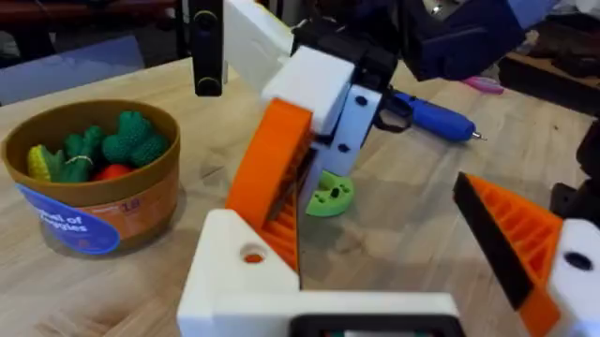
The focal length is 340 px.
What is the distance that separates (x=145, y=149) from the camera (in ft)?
1.07

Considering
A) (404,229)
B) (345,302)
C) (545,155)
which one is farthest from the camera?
(545,155)

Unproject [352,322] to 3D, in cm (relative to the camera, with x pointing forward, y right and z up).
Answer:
(7.7, 1.2, -3.4)

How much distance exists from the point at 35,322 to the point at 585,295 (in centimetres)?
34.1

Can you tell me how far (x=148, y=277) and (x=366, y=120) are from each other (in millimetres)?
240

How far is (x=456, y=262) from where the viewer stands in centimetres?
37.3

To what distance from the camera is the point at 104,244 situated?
0.30 m

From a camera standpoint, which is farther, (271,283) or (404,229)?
(404,229)

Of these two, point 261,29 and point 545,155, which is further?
point 545,155

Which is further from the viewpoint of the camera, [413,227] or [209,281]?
[413,227]

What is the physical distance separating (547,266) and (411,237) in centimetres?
29.4

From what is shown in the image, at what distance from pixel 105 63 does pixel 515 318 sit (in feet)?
5.27

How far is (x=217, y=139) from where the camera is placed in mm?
495

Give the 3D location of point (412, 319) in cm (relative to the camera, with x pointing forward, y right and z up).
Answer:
(7.6, 2.6, -3.3)

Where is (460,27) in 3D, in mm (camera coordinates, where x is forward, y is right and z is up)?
(259, 124, 110)

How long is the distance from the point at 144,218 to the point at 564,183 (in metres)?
0.60

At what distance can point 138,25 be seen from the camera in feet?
10.25

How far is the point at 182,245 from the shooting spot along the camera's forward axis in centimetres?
34.1

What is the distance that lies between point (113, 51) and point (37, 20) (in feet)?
1.08

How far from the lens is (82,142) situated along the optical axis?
0.32 meters

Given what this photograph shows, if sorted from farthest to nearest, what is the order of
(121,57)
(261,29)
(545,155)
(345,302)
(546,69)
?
(546,69)
(121,57)
(545,155)
(261,29)
(345,302)

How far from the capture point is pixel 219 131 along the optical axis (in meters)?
0.51

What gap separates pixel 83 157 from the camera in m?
0.30
